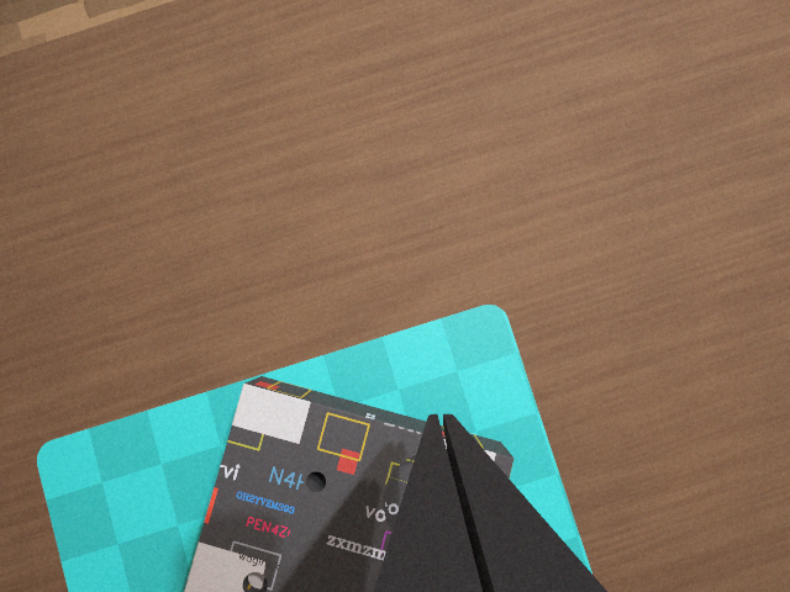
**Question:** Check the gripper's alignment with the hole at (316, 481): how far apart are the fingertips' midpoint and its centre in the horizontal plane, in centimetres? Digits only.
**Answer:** 6.7

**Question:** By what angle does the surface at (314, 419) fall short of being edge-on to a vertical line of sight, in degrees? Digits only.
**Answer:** 90

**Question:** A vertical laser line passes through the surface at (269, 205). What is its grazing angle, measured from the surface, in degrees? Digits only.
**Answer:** 90

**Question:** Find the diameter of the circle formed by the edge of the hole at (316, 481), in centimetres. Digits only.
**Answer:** 0.9

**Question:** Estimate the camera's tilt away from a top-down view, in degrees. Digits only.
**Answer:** 3

